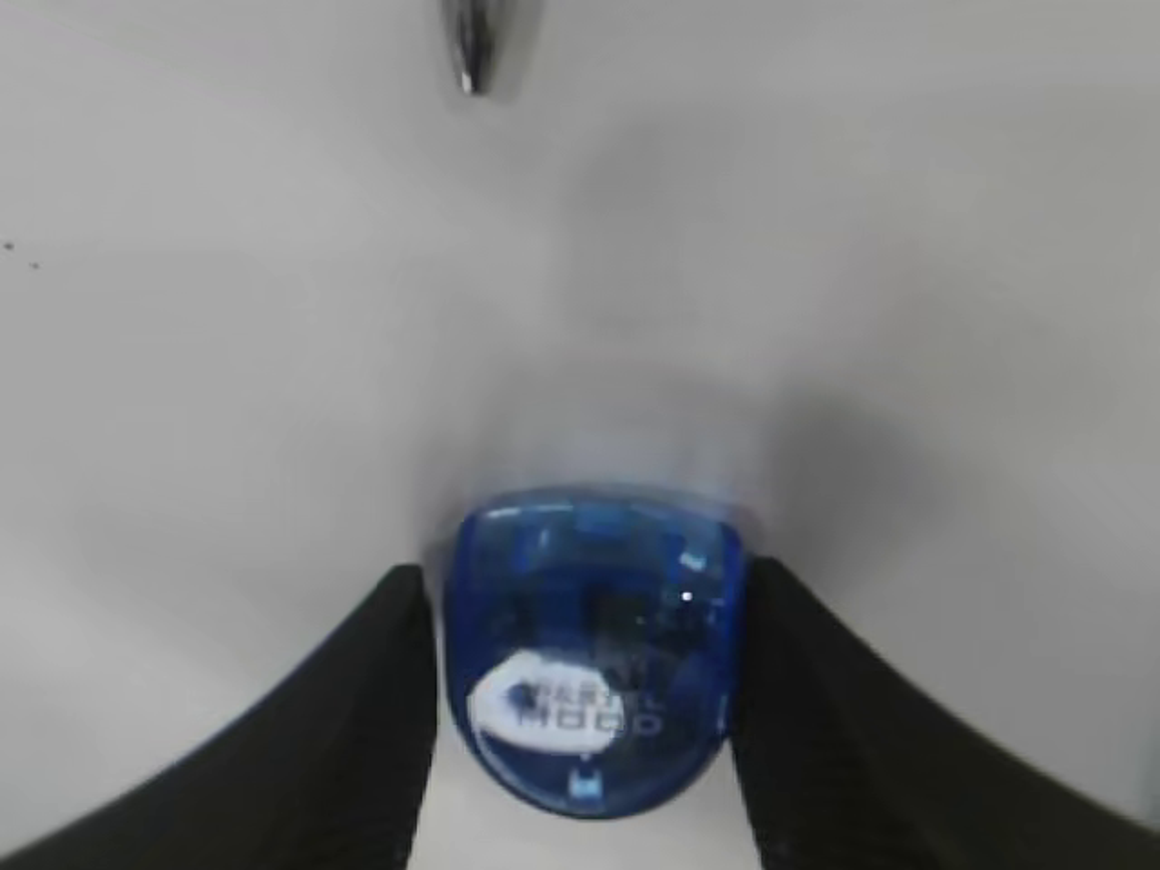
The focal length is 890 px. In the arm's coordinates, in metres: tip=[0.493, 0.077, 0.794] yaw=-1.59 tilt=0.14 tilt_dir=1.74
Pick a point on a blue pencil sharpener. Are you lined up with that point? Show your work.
Blue pencil sharpener: pixel (589, 655)
Where the gripper would land: (575, 587)
Offset right in the picture ≈ 0.004 m
Offset up in the picture ≈ 0.003 m
Picture right, in the arm's axes = (cos(yaw), sin(yaw)) = (cos(-1.59), sin(-1.59)) = (-0.019, -1.000)
Picture up, in the arm's axes = (-sin(yaw), cos(yaw)) = (1.000, -0.019)
Move = offset right × picture right + offset up × picture up = 0.004 × (-0.019, -1.000) + 0.003 × (1.000, -0.019) = (0.003, -0.004) m
Goal = tip + move = (0.493, 0.077) + (0.003, -0.004) = (0.496, 0.073) m
Length of the move = √(0.003² + (-0.004)²) = 0.005 m
Lined up (within 0.02 m)? 0.005 < 0.02, so yes
